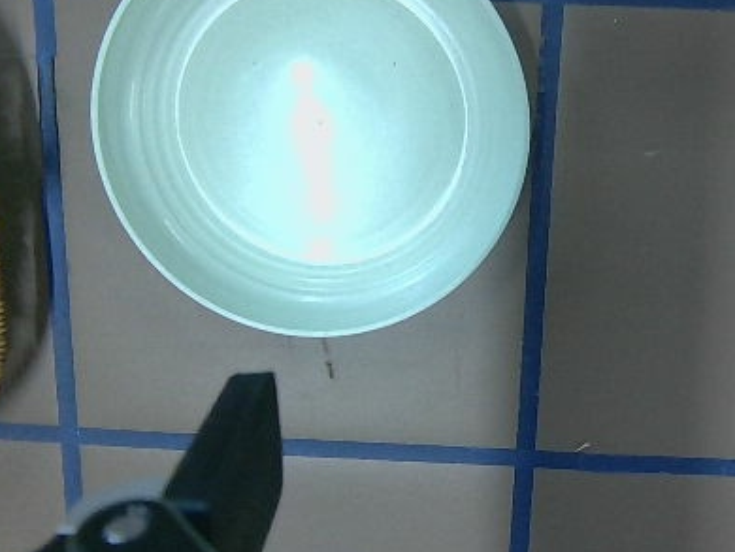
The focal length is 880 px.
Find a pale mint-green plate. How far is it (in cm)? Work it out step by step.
Position in the image: (310, 127)
Opposite edges: (93, 120), (526, 120)
Size in the image = 526 - 93 = 433 px
Physical size ≈ 19.6 cm
Depth = focal length × physical size / size in the image = 880 × 19.6 / 433 = 39.8 cm
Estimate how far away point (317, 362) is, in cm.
44.8
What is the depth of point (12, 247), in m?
0.439
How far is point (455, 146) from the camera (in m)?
0.413
